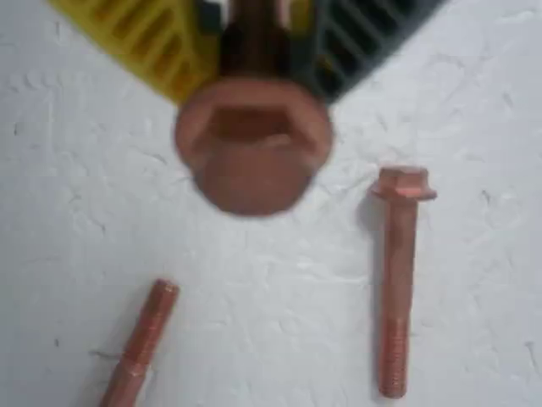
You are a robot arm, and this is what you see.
Checking point (x=395, y=378) against point (x=156, y=272), the farther from the camera turns out to be point (x=156, y=272).
The camera is separated from point (x=110, y=365) by 25.7cm.
Point (x=396, y=386) sits 22.1cm from the camera.
The depth at point (x=424, y=209) is 23.8cm.
The estimated distance from point (x=154, y=382) to point (x=110, y=365) is 3.2cm.
From the look of it, point (x=475, y=387) is 22.1cm from the camera.
